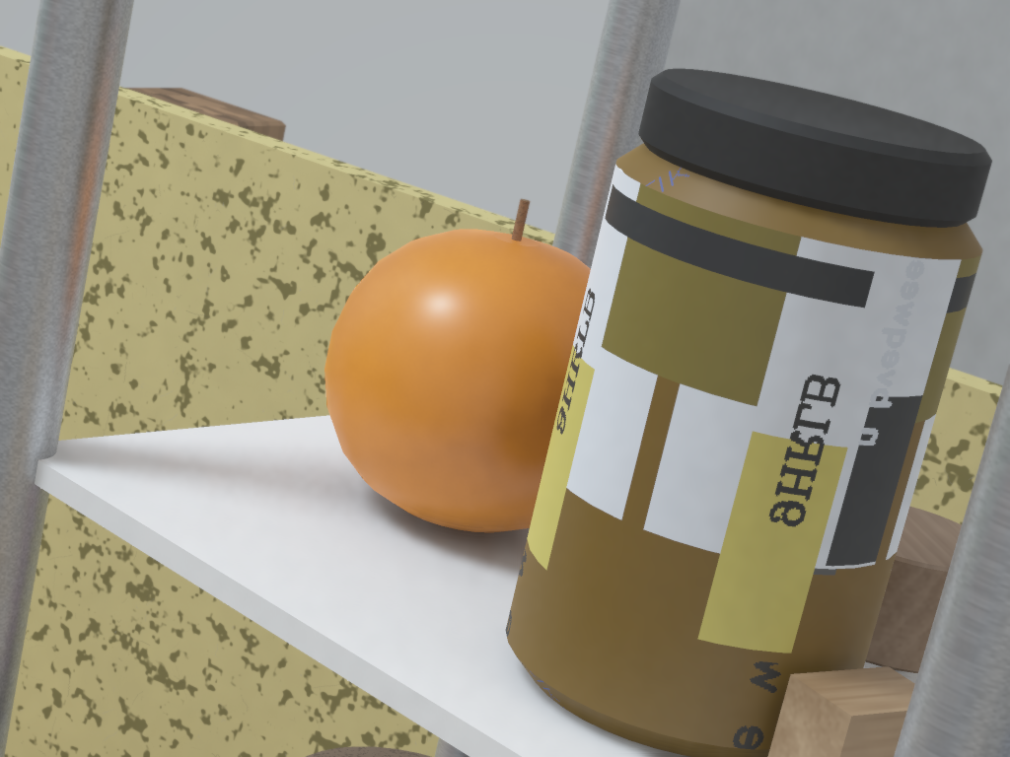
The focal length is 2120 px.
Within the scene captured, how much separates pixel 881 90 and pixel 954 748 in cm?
423.0

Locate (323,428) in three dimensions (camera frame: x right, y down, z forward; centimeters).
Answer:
(-5.1, 1.4, 59.1)

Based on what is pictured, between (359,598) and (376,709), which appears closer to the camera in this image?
(359,598)

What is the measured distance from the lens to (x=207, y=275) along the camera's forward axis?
99.9 centimetres

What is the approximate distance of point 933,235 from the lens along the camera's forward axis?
1.348 ft

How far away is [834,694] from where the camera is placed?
1.368ft

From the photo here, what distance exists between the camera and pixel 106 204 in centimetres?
102.7

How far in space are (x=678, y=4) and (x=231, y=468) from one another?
0.208 m

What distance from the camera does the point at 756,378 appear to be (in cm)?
40.7

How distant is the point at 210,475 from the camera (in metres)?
0.533

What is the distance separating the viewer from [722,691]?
0.424 meters

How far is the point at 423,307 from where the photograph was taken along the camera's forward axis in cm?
50.2

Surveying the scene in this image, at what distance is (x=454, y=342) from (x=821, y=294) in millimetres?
119

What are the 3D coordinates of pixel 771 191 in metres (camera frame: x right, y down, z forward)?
(0.051, -0.035, 0.402)

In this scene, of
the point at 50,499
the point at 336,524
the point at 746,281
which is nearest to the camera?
the point at 746,281

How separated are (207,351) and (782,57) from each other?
3.953 m

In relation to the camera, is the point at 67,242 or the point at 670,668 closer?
the point at 670,668
